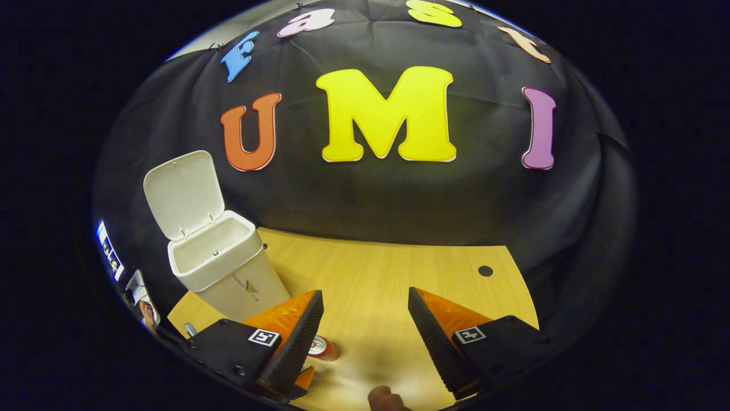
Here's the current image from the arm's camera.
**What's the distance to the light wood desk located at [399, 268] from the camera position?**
53.2 centimeters

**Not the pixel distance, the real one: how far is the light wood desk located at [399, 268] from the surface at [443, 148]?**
41.3 centimeters

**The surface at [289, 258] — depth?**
59.1 centimeters

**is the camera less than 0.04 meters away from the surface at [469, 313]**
no

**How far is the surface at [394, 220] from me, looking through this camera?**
55.0 centimeters

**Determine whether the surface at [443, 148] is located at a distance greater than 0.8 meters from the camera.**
no

